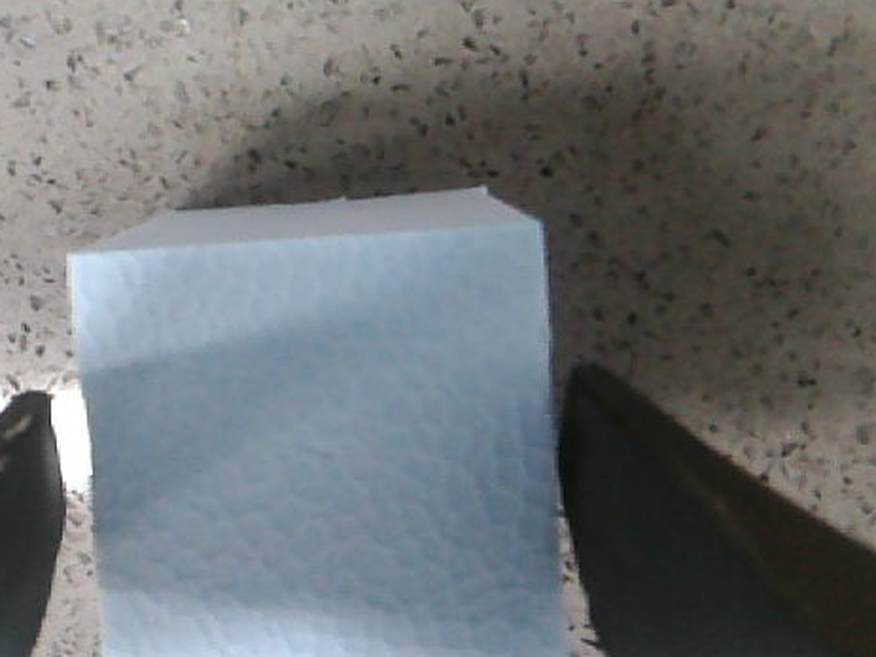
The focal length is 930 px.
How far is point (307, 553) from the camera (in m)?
0.119
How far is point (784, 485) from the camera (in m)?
0.174
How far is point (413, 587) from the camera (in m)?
0.119
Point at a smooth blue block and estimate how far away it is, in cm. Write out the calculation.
Location: (315, 379)
Opposite edges: (92, 453), (551, 428)
Apparent size = sqrt((551 - 92)**2 + (453 - 428)**2) = 460 px
Actual size ~ 5.8 cm
Depth = focal length * actual size / apparent size = 930 * 5.8 / 460 = 11.7 cm
